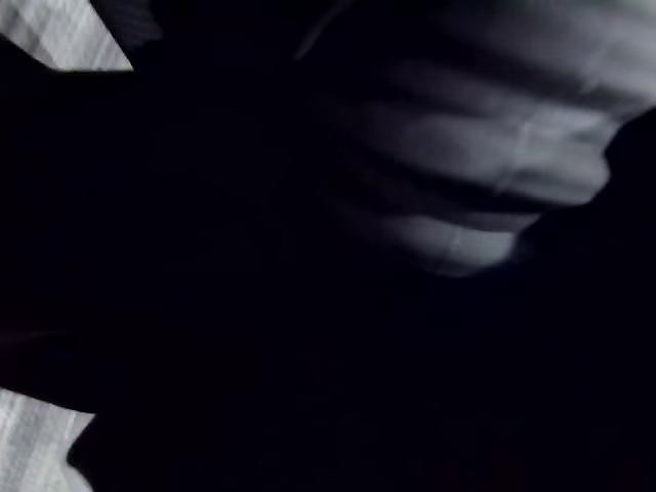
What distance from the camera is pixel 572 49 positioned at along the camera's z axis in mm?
80

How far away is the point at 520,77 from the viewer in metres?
0.085

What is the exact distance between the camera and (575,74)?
8.4 cm

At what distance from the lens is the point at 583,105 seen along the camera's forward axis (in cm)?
9.1

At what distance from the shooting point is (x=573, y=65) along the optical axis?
0.083 m

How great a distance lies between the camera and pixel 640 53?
80 millimetres

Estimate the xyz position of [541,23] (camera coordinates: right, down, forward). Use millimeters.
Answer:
(51, -58, 77)

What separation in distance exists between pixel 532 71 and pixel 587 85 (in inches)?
0.67

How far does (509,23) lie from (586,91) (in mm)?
31

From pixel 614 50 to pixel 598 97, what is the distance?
0.012m

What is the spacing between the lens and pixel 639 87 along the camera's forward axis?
86 millimetres

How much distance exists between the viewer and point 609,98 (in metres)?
0.089

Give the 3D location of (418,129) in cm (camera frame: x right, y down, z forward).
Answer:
(2.5, -3.8, 9.3)

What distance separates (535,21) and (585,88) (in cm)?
2.5

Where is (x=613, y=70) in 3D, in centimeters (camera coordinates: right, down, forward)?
(7.5, -5.0, 8.3)

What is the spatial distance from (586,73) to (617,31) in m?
0.010

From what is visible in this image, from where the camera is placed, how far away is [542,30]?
7.8 cm

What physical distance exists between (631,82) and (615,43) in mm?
14
